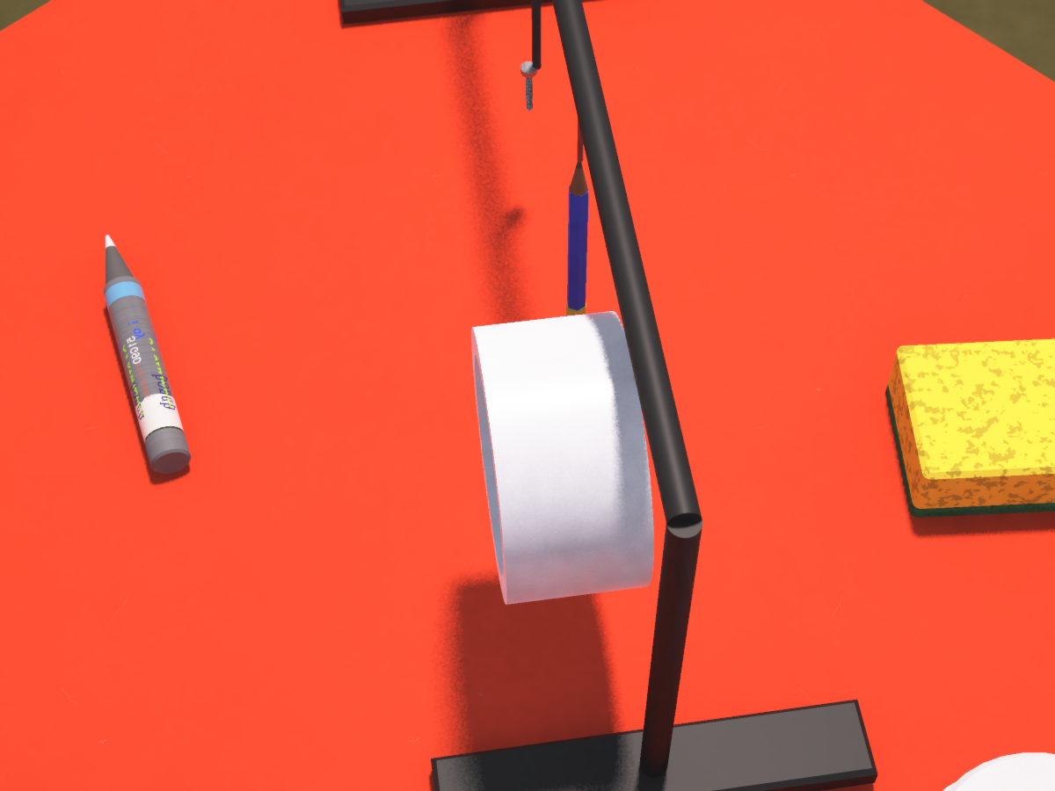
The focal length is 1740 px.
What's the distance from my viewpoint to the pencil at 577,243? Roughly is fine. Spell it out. Sixty-six centimetres
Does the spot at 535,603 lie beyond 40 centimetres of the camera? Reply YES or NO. YES
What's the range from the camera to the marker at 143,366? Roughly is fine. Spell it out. Seventy-three centimetres
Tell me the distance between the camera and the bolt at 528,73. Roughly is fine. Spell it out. Seventy-four centimetres
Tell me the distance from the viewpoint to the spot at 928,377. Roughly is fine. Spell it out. Seventy centimetres
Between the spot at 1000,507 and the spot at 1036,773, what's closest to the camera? The spot at 1036,773
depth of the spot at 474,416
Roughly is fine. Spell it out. Seventy-three centimetres
